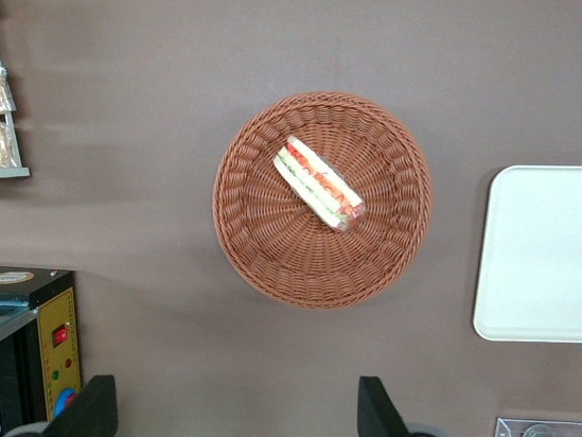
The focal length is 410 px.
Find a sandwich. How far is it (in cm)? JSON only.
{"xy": [318, 184], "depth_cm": 50.6}
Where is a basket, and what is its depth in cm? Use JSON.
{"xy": [268, 245], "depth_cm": 61.4}
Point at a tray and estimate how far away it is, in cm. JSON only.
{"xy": [549, 257], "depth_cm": 60.8}
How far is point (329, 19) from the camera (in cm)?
55.3
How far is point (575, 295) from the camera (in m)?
0.618
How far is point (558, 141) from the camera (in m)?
0.572
